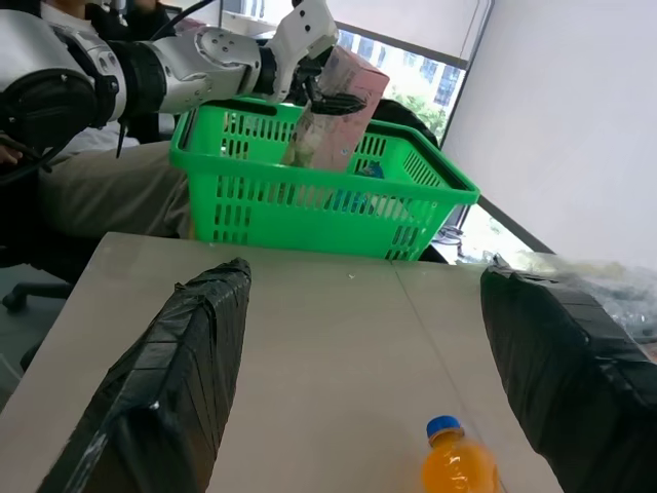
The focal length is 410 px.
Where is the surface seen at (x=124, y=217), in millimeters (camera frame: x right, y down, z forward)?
(-464, -68, 936)

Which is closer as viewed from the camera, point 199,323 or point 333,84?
point 199,323

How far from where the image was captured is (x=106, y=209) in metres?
0.919

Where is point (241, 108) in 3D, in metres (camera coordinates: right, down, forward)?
(-0.146, -0.245, 0.716)

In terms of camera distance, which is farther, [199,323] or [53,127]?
[53,127]

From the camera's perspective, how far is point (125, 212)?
0.929 m

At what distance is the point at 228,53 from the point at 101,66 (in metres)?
0.116

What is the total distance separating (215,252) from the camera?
53.4 centimetres

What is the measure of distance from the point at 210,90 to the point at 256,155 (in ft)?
1.241

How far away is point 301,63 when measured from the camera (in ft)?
1.339

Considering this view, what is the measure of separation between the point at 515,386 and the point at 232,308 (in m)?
0.060

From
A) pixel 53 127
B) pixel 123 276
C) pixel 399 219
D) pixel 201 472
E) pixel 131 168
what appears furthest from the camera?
pixel 131 168

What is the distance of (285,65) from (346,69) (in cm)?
9.6

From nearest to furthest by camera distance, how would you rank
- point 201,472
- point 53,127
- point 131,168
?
point 201,472 → point 53,127 → point 131,168

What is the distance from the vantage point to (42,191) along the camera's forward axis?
0.919 m

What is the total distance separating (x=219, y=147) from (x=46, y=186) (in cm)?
48.0

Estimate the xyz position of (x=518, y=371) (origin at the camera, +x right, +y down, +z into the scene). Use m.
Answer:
(0.039, 0.025, 0.081)

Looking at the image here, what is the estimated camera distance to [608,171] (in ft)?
2.805

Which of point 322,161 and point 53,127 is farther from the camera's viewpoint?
point 322,161

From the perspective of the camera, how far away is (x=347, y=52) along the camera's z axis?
46.2cm

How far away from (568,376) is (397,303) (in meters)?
0.464

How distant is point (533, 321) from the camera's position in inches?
2.98

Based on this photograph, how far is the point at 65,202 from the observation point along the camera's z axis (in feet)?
3.008
